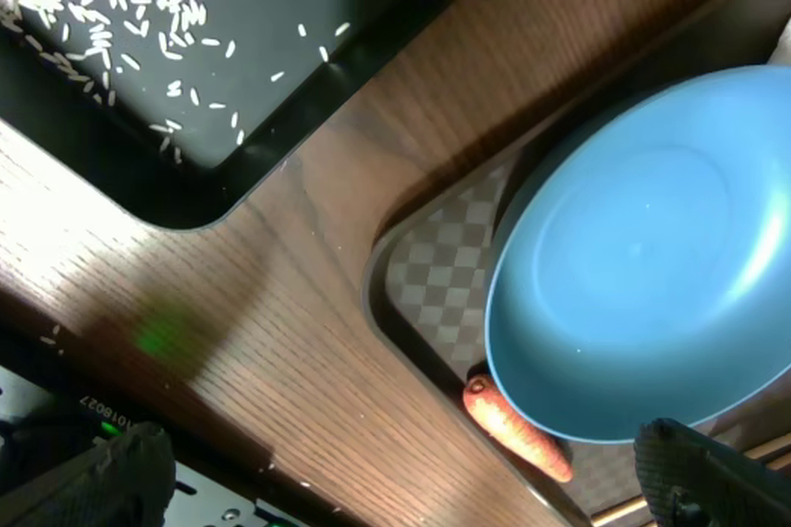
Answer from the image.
In image coordinates, the gripper lies on the following side of the small pale blue bowl at <691, 240>: left.
Horizontal move in the image needed to bring the small pale blue bowl at <691, 240> to the black tray at <179, 197>: left.
Gripper direction (vertical, image) to get away from the black tray at <179, 197>: down.
